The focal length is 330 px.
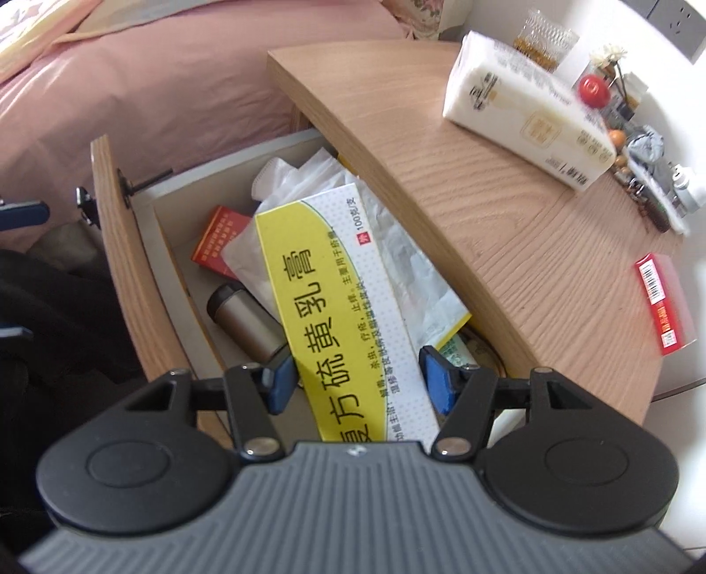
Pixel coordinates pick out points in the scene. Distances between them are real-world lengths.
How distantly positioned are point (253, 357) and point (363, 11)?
1.628 feet

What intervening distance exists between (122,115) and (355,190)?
326 mm

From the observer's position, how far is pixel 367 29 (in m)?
0.387

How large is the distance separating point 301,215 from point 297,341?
0.170 ft

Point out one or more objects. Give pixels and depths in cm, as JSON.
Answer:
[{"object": "red box", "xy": [219, 241], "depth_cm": 26.7}, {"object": "tissue pack", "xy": [525, 137], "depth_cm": 20.4}, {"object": "metal flask", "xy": [247, 322], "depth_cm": 24.1}, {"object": "white plastic bag", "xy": [397, 247], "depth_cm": 26.1}]

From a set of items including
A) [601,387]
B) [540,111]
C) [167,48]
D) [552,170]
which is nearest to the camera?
[601,387]

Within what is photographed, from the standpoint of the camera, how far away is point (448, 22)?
0.445m

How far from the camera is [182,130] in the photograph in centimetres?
33.2

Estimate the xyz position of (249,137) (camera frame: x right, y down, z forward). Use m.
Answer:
(-0.148, -0.187, 0.405)

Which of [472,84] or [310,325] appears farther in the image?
[472,84]

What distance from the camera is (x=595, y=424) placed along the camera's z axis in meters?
0.051

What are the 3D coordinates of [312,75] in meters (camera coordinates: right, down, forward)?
(-0.035, -0.150, 0.214)

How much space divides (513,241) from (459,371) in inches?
4.35

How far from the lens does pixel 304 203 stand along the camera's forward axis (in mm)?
136

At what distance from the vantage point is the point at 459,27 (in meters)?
0.473

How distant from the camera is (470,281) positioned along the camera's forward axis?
0.167m

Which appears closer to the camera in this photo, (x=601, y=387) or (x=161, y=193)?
(x=601, y=387)

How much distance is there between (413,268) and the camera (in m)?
0.259
